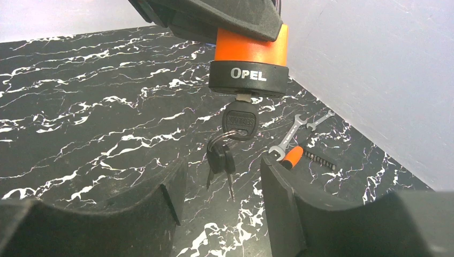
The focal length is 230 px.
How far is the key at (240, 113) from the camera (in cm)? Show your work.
Real span ≈ 2.8 cm
Edges: (240, 93), (240, 140)
Apparent span = 140 - 93 = 47 px
Distance = focal length * real span / apparent span = 230 * 2.8 / 47 = 13.7 cm
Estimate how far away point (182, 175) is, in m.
0.13
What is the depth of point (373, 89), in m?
0.57
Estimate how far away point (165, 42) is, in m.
0.66
